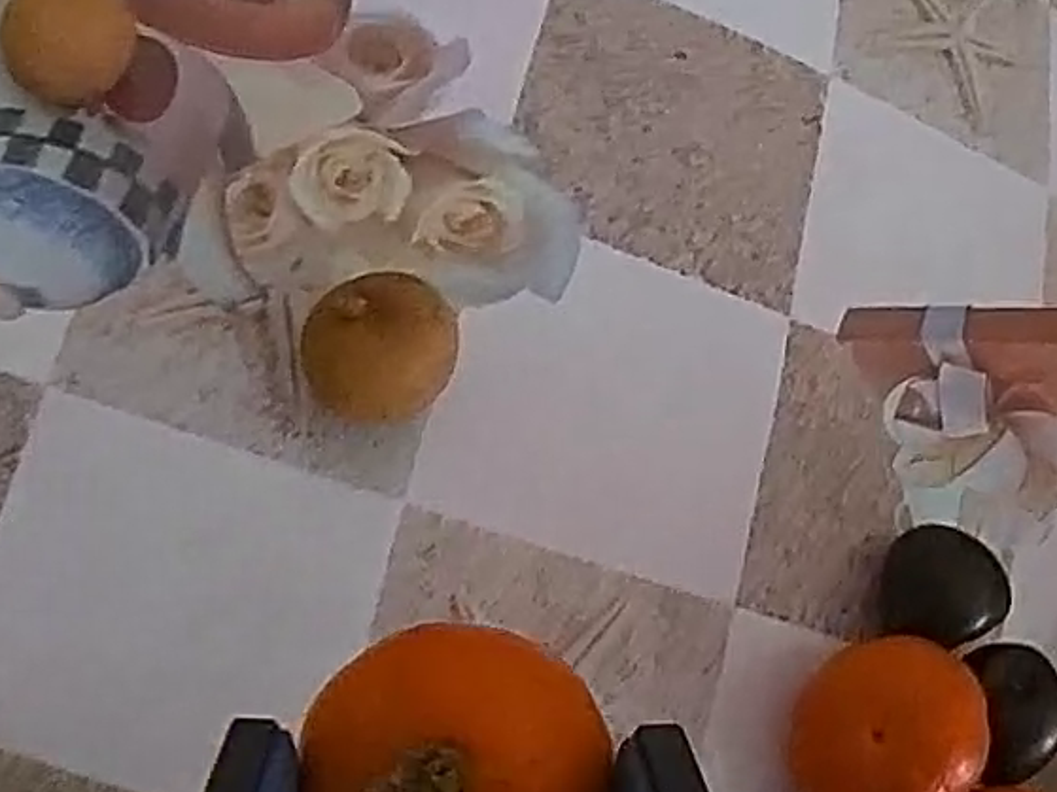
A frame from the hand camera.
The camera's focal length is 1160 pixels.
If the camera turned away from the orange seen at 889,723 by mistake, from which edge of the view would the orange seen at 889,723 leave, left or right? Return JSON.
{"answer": "right"}
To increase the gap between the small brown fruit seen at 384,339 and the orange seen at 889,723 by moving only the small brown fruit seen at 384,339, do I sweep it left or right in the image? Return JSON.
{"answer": "left"}
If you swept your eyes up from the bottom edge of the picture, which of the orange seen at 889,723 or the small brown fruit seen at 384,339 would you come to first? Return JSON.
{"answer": "the orange"}
